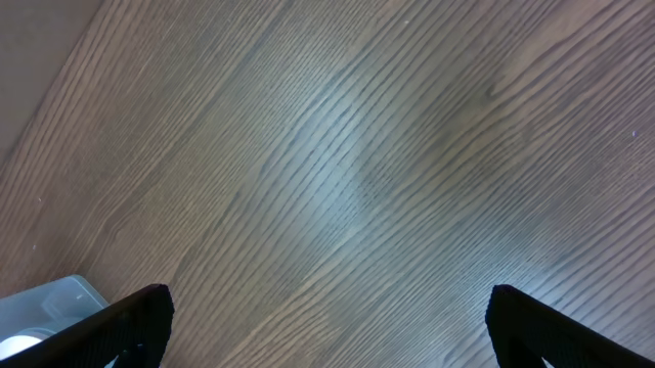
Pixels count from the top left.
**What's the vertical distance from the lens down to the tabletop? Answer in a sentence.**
The camera is at 0.34 m.

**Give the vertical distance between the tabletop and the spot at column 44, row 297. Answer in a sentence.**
It's 0.04 m up.

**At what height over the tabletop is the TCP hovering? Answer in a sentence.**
The drop is 0.25 m.

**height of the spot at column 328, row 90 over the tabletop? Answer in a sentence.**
Its height is 0.00 m.

